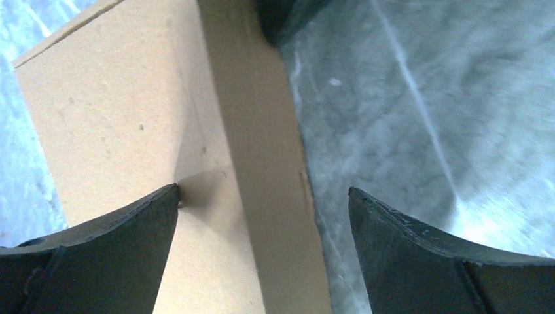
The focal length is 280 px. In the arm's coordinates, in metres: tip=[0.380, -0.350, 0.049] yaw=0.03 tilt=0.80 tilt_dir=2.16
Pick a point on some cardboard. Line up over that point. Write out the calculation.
Cardboard: at (155, 87)
Spot straight below the gripper: (265, 191)
Error right in the image ~ -0.044 m
Error up in the image ~ 0.052 m
Image right, in the arm's axes = (cos(yaw), sin(yaw)) = (cos(0.03), sin(0.03)) = (1.000, 0.030)
Image up, in the arm's axes = (-sin(yaw), cos(yaw)) = (-0.030, 1.000)
Move = error right * image right + error up * image up = -0.044 * (1.000, 0.030) + 0.052 * (-0.030, 1.000) = (-0.046, 0.051) m
New position = tip + move = (0.380, -0.350) + (-0.046, 0.051) = (0.334, -0.299) m
Length of the move = sqrt((-0.046)**2 + 0.051**2) = 0.069 m
Already lined up (within 0.02 m)? 0.069 >= 0.02, so no
